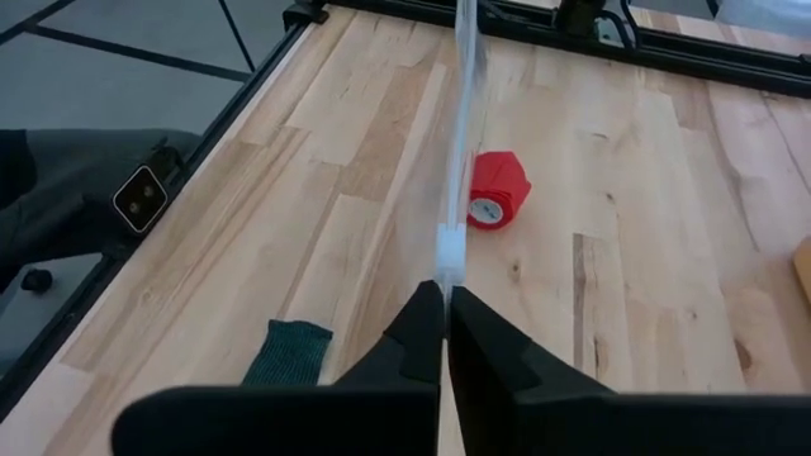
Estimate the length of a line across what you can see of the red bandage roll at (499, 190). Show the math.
True size ≈ 6.7 cm
Opposite edges: (497, 228), (502, 152)
Apparent size = sqrt((502 - 497)^2 + (228 - 152)^2) = 76 px
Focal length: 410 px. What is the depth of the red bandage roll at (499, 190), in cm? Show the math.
Distance from the camera = focal length * true size / apparent size = 410 * 6.7 / 76 = 36.1 cm
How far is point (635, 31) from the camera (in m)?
0.552
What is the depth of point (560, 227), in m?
0.385
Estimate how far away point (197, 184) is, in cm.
38.2
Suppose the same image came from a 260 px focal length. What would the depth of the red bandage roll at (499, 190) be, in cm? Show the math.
Distance from the camera = focal length * true size / apparent size = 260 * 6.7 / 76 = 22.9 cm
